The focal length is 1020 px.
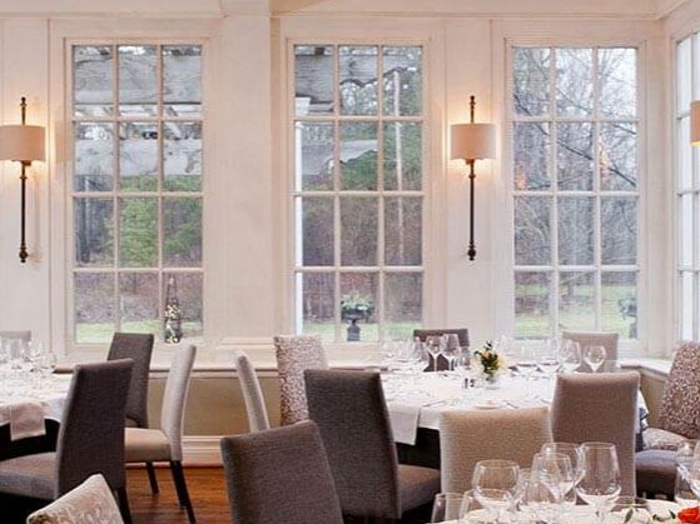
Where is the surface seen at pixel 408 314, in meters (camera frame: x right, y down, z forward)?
(0.39, 0.35, 6.81)

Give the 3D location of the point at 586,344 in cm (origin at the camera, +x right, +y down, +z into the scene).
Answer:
(135, 47, 585)

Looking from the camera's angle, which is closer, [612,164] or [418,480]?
[418,480]

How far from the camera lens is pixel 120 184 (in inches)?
268

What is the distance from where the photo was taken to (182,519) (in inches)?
213

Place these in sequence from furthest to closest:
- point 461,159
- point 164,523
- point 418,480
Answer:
point 461,159 → point 164,523 → point 418,480

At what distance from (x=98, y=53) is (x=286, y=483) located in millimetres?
4824

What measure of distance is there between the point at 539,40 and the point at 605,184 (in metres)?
1.06

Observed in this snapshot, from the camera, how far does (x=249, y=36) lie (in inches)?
261

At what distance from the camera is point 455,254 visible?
265 inches

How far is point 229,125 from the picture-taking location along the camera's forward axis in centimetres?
662

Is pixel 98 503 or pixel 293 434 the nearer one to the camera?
pixel 98 503

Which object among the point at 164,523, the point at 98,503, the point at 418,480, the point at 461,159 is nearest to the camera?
the point at 98,503

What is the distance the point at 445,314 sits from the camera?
6.74 meters

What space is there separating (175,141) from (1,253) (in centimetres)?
135

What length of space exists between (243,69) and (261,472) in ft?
14.6

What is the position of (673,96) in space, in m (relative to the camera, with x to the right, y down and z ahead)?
(2.10, -1.07, 6.61)

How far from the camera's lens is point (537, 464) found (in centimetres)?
221

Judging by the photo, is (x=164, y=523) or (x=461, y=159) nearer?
(x=164, y=523)

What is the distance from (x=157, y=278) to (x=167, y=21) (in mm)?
1697

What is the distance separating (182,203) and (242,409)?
1423mm

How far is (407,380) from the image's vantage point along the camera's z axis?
510cm

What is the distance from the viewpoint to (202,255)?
681 cm
